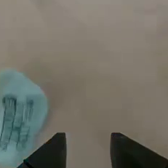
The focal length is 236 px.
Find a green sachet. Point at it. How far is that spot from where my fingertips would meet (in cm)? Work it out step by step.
Where the fingertips would meet: pixel (87, 141), depth ~ 10.9 cm
Green sachet: pixel (14, 118), depth ~ 13.9 cm
Forward = object depth - fingertip depth = 13.9 - 10.9 = 3.0 cm
Right of the fingertips ~ -4.0 cm
Down from the fingertips ~ -0.9 cm
Distance = sqrt(forward**2 + right**2 + down**2) = sqrt(3.0**2 + (-4.0)**2 + (-0.9)**2) = 5.1 cm
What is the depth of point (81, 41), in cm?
13.1
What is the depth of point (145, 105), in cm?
13.6
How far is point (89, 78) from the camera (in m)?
0.14
